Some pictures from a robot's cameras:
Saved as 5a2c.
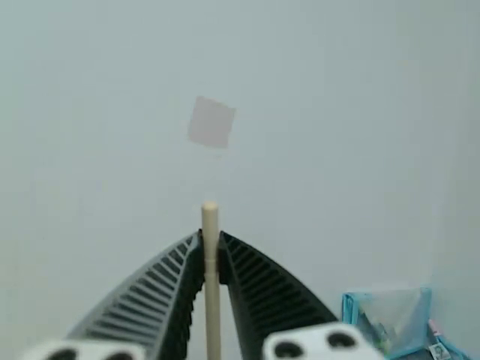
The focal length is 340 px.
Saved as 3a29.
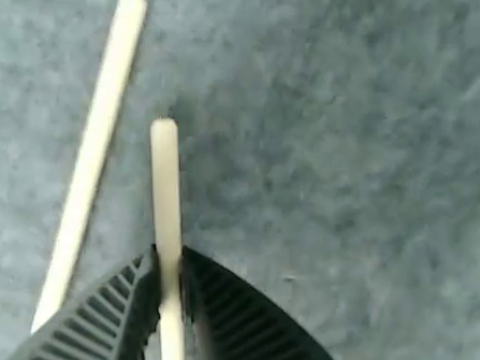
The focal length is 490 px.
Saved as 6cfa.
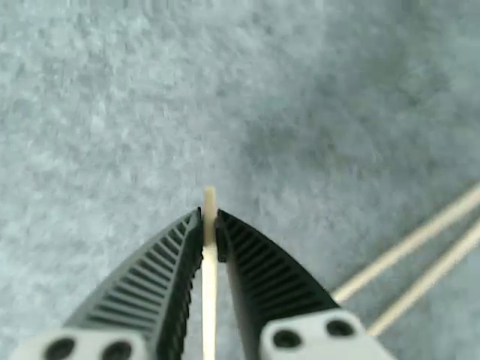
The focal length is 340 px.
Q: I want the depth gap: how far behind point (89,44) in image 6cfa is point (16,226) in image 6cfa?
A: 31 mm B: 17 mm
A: A
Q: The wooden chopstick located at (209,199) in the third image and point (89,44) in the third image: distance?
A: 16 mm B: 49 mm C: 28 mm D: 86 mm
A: D
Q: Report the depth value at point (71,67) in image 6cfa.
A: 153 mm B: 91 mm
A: A
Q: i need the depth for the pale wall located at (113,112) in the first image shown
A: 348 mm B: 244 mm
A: A
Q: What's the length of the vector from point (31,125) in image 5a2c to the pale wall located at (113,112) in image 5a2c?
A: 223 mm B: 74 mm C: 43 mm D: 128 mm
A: B
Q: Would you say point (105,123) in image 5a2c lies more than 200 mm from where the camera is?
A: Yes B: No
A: A
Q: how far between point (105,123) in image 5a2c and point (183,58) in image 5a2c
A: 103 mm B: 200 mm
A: A
